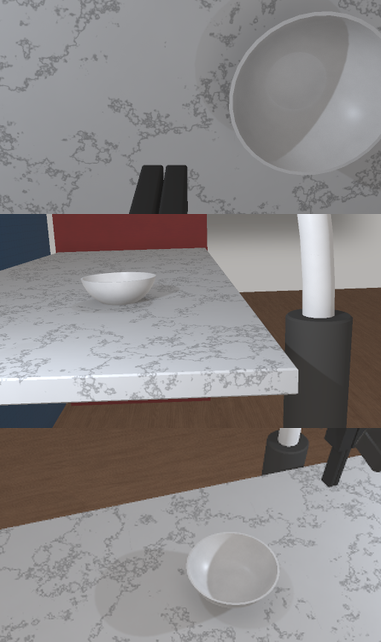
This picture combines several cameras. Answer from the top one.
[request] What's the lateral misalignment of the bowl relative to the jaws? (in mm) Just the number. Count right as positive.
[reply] 125
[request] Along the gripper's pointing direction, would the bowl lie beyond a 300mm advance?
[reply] No
